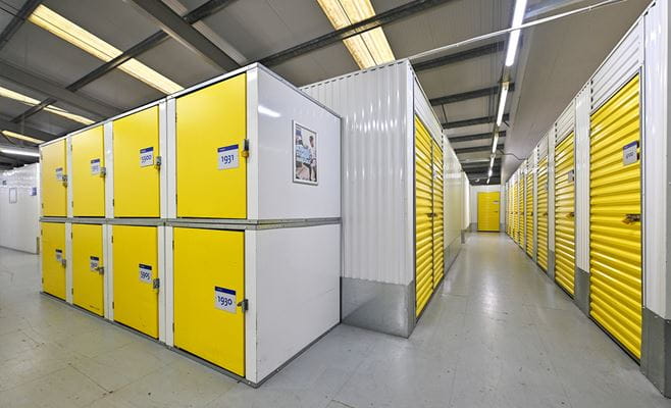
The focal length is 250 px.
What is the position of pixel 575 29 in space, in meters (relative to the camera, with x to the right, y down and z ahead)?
(3.24, -2.36, 3.37)

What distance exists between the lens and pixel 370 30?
4.01 meters

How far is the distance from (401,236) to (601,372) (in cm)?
191

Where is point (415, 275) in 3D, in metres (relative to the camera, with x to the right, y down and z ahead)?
(0.92, 0.83, 2.88)

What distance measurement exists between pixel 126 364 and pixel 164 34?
15.5 feet

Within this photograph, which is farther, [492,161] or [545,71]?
[492,161]

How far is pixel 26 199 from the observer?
7.54m

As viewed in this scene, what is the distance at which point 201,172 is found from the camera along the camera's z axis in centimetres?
221

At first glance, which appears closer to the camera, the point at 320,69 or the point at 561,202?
the point at 561,202

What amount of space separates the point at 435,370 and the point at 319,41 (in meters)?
4.83

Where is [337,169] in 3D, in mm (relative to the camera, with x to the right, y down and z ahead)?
(18, -396, 2900)

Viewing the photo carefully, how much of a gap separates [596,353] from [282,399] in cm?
286

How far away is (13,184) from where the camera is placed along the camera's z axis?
7.88m

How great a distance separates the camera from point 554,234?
181 inches

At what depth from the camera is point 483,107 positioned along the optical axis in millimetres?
7363

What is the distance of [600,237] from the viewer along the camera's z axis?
282 cm

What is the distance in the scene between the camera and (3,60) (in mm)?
4730

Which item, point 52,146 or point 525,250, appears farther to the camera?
point 525,250

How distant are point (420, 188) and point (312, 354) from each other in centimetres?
227

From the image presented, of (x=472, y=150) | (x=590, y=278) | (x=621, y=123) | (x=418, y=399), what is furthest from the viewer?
(x=472, y=150)

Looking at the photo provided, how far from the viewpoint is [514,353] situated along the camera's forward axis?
235 cm

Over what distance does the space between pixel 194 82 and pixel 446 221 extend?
251 inches

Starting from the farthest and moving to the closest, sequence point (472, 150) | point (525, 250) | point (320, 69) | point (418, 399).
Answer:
point (472, 150) > point (525, 250) > point (320, 69) > point (418, 399)
